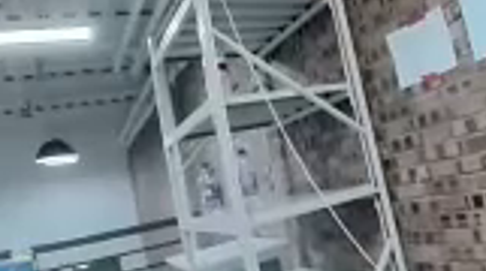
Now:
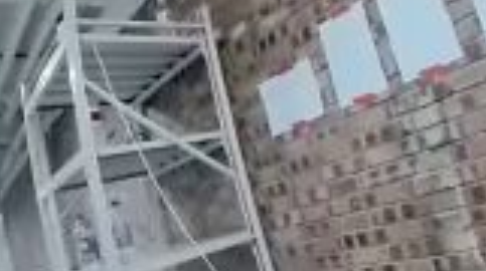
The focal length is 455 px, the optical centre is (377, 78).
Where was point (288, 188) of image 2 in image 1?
[415, 142]
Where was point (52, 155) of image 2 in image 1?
[178, 105]
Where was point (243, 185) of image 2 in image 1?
[368, 138]
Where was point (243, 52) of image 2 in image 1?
[369, 3]
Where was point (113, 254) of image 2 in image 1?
[238, 201]
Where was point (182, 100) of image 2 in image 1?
[306, 52]
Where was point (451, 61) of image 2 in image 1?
out of view
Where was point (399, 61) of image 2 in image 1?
out of view
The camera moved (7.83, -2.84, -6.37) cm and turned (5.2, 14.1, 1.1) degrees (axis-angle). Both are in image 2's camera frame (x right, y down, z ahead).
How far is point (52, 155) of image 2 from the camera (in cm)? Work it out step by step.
In image 1: (178, 105)
Lens distortion: too large to triangulate
Depth ≈ 393.7 cm
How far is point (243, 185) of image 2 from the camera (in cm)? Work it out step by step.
In image 1: (368, 138)
Lens distortion: too large to triangulate
Depth ≈ 176.0 cm
